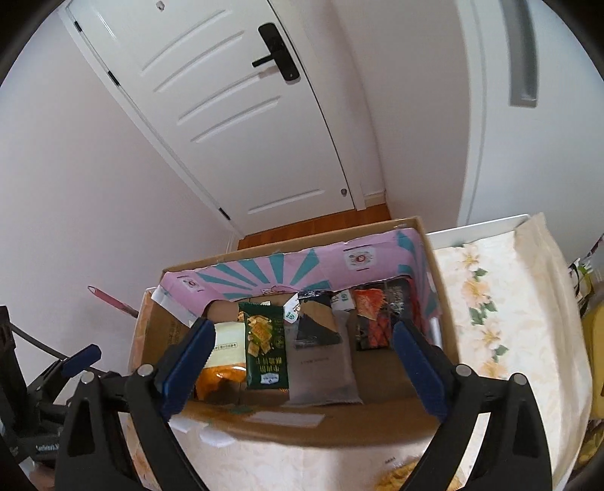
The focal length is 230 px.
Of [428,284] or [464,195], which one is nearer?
[428,284]

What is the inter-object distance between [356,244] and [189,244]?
111.6 centimetres

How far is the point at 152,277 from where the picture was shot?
2.794 feet

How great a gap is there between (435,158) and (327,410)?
346 millimetres

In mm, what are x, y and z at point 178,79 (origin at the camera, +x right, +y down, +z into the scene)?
(-519, -746, 650)

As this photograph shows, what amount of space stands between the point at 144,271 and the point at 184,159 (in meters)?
0.59

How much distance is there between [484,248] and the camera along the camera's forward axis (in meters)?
0.22

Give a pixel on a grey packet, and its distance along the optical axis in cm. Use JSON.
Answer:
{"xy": [324, 373], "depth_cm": 20.3}

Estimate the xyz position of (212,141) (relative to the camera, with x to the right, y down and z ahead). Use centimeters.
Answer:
(-42.5, -55.1, 93.7)

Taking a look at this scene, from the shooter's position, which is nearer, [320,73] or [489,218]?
[489,218]

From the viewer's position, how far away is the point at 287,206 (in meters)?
1.32

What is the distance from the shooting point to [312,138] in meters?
0.94

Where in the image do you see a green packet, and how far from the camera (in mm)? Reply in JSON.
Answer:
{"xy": [264, 351], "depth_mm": 221}

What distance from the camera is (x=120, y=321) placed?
65.1 centimetres

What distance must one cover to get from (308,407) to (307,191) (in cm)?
114.5

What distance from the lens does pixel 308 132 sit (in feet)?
3.02

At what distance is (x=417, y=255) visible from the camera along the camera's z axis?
0.19 m

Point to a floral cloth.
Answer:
(501, 313)

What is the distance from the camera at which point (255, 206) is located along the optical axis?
1.32 metres
